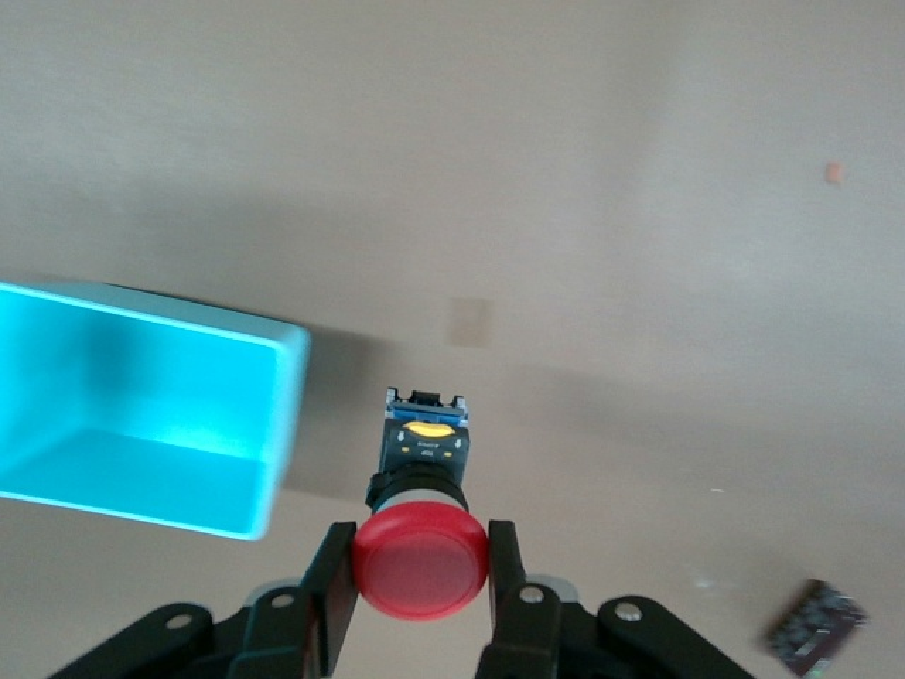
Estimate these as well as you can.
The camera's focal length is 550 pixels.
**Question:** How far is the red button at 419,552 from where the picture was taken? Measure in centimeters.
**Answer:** 13.8

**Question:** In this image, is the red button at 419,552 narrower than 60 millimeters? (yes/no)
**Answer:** Yes.

